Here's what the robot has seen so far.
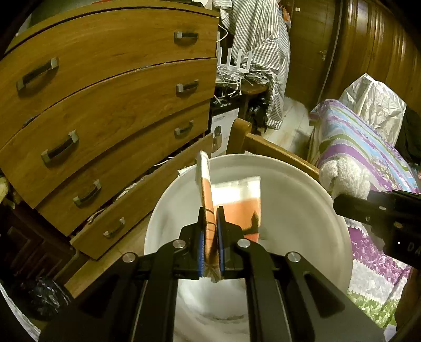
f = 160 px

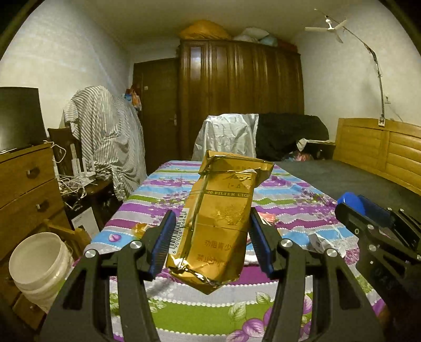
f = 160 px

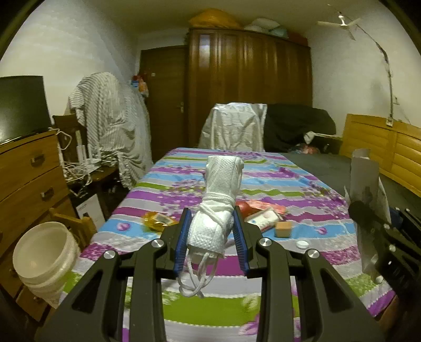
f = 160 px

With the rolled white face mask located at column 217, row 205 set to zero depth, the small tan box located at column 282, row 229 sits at 27.3 centimeters.
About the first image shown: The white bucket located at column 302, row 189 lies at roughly 21.0 centimeters from the camera.
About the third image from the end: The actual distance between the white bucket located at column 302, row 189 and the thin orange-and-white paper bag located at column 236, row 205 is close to 14.6 centimeters.
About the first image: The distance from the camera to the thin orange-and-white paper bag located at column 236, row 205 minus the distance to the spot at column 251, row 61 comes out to -74.8 centimeters.
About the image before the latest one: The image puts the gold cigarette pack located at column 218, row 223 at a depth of 9.6 centimeters.
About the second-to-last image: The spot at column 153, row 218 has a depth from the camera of 50.5 centimeters.
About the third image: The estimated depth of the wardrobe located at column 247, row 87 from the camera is 193.8 centimeters.
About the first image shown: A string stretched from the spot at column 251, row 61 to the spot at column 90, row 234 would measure 126.3 centimeters.
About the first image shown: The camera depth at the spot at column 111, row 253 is 53.6 centimeters.
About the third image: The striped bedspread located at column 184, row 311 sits 19.1 centimeters from the camera.
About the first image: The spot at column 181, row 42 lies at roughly 36.0 centimeters from the camera.
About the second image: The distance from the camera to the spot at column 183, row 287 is 24.9 centimeters.
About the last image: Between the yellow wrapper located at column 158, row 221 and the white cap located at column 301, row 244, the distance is 37.7 centimeters.
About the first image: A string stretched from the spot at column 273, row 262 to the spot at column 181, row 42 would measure 54.7 centimeters.
